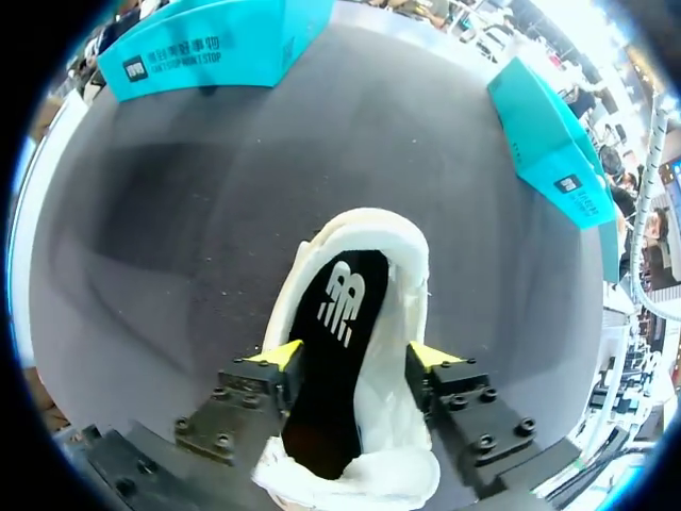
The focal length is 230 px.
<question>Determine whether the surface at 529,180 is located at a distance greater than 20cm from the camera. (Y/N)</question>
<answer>Y</answer>
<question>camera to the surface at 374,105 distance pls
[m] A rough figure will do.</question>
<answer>In camera coordinates, the surface at 374,105 has a depth of 0.25m.</answer>
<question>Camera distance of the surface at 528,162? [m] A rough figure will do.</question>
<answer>The camera sees the surface at 528,162 at a depth of 0.27m.</answer>
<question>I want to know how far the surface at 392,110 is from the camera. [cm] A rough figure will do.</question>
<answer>From where the picture was taken, the surface at 392,110 is about 25cm away.</answer>
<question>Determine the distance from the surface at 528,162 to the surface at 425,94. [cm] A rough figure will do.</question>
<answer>Between the surface at 528,162 and the surface at 425,94, the distance is 21cm.</answer>
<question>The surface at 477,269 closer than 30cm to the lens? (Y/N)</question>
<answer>Y</answer>
